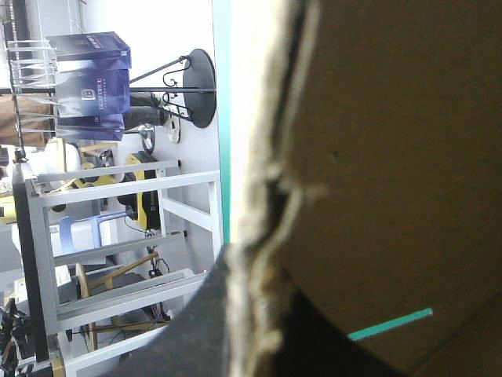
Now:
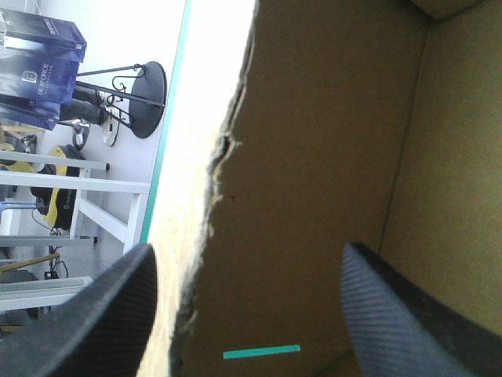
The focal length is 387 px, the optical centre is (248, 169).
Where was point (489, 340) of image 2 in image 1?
on the gripper
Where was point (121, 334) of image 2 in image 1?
on the gripper
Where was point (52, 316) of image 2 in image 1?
on the gripper
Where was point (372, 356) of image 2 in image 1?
on the gripper
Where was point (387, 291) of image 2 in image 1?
on the gripper
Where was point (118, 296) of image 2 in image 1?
on the gripper
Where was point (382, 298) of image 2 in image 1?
on the gripper
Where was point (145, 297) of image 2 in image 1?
on the gripper
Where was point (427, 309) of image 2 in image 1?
on the gripper
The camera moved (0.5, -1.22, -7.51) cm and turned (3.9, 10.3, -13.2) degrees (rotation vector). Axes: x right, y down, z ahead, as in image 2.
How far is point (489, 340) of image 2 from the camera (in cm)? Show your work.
Same point in image 1: it moves with the camera, so can't triangulate
Depth ≈ 6.9 cm
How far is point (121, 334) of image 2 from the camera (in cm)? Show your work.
Same point in image 1: it moves with the camera, so can't triangulate
Depth ≈ 9.1 cm
